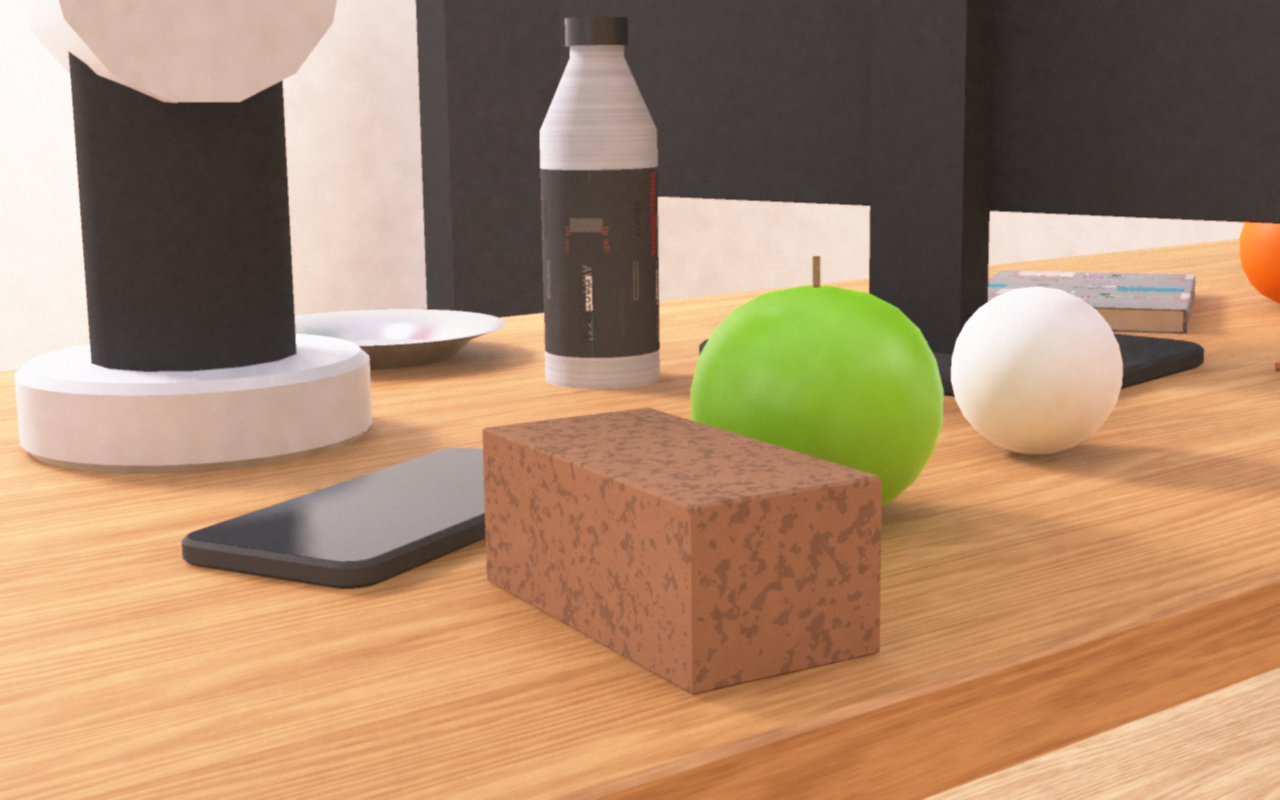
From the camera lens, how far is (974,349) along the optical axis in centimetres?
64.0

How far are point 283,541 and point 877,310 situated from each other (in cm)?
19.9

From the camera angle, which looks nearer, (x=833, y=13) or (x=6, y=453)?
(x=6, y=453)

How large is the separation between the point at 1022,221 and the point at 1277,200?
3.675m

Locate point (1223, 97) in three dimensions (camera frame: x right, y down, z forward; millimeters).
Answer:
(260, -135, 757)

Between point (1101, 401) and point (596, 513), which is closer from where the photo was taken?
point (596, 513)

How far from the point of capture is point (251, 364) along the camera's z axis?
0.679 metres

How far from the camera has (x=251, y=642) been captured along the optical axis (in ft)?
1.463

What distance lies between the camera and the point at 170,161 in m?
0.652

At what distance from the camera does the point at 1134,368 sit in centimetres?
80.1

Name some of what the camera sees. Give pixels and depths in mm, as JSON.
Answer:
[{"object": "box", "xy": [685, 544], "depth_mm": 397}, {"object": "ball", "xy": [1036, 370], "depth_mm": 624}]

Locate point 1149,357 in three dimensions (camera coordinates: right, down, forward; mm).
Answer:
(247, -21, 824)

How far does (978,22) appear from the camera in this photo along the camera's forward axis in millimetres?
818

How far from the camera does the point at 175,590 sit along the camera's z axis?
0.494 meters

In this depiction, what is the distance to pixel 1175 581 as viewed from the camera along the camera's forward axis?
489 millimetres

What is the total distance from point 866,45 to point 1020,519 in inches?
15.44

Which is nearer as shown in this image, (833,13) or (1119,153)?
(1119,153)

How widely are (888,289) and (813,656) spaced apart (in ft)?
1.534
